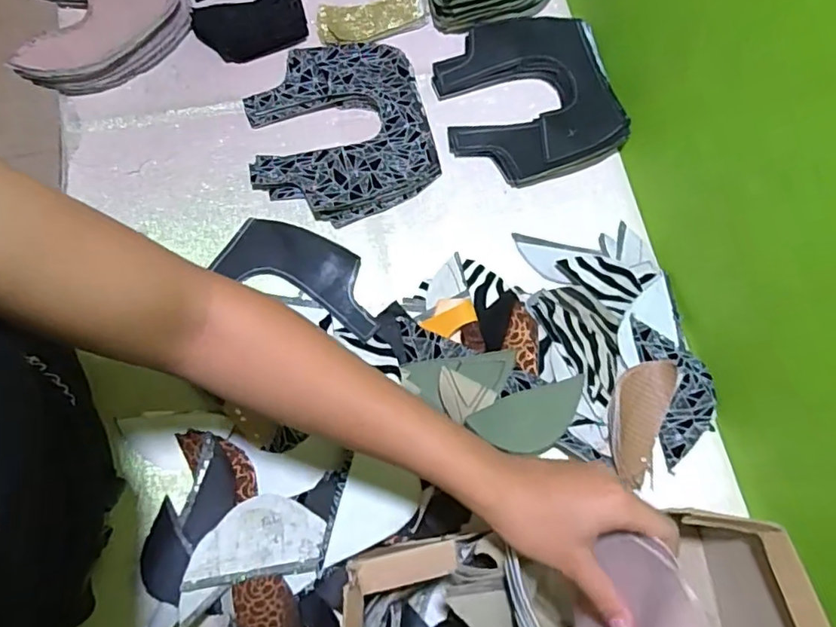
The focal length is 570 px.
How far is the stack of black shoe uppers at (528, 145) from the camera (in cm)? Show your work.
Edges: (449, 150), (619, 101)
True size ≈ 19.6 cm
Size in pixels = √((619 - 449)² + (150 - 101)²) = 177 px
Depth = focal length × true size / size in pixels = 570 × 19.6 / 177 = 63.1 cm
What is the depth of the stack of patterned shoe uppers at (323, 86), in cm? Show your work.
Edges: (249, 167), (440, 167)
True size ≈ 20.3 cm
Size in pixels = 440 - 249 = 191 px
Depth = focal length × true size / size in pixels = 570 × 20.3 / 191 = 60.6 cm
